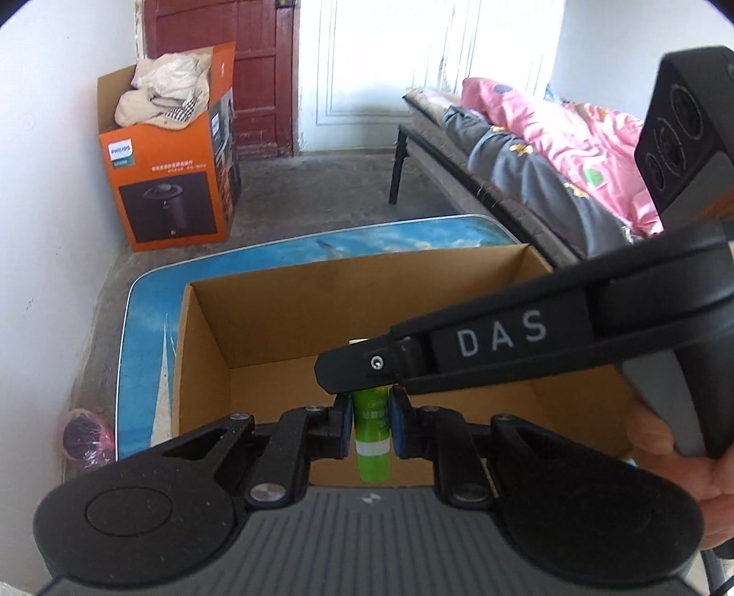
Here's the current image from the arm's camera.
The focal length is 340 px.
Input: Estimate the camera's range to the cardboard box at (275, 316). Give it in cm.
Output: Roughly 28.1 cm.
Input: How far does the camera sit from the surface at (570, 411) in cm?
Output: Roughly 26.4 cm.
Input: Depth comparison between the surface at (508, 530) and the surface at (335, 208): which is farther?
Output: The surface at (335, 208).
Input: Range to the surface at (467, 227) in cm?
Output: Roughly 52.7 cm.
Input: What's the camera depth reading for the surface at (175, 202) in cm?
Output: Roughly 104.1 cm.
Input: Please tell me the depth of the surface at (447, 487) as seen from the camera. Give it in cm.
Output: Roughly 6.2 cm.
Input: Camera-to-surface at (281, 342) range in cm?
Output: Roughly 30.3 cm.
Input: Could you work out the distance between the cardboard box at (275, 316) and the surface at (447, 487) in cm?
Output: Roughly 24.1 cm.
